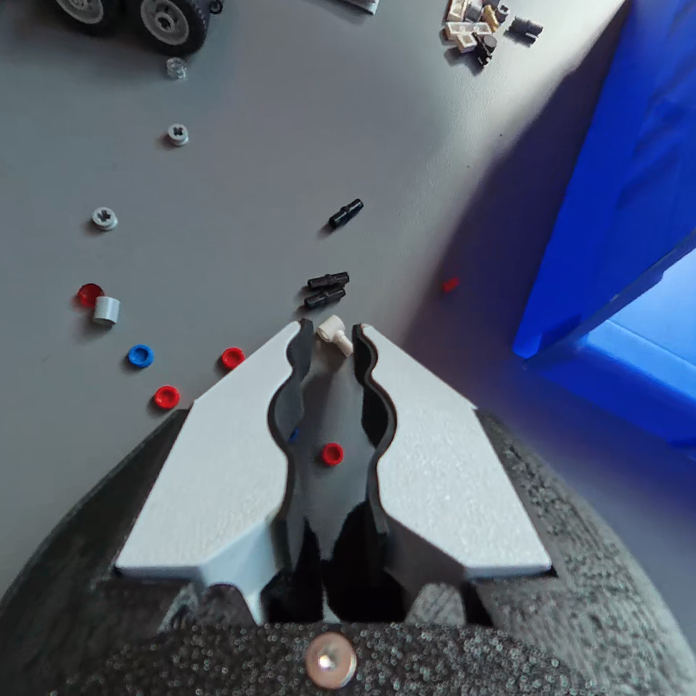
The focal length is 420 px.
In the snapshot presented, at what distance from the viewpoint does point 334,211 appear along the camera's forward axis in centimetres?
18.0

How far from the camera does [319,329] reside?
158 millimetres

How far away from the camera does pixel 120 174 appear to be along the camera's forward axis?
164 mm

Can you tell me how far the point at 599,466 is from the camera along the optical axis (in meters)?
0.170

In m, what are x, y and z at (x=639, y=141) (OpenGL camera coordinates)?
(0.098, 0.069, -0.149)

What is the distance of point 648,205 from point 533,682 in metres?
0.121

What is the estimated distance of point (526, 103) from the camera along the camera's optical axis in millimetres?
222

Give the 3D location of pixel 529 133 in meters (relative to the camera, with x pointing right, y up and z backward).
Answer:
(0.089, 0.105, -0.217)

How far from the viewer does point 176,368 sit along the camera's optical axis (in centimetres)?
14.6

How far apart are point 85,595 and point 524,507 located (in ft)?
0.230

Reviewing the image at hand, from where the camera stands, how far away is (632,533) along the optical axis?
0.538ft

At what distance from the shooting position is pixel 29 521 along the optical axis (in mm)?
123

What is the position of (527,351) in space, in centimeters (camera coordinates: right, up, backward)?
(7.0, -0.2, -16.7)

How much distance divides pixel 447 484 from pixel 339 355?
91mm

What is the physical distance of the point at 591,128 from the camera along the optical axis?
0.219 metres

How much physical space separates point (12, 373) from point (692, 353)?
0.273 m

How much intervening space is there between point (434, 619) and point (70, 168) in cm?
18.9
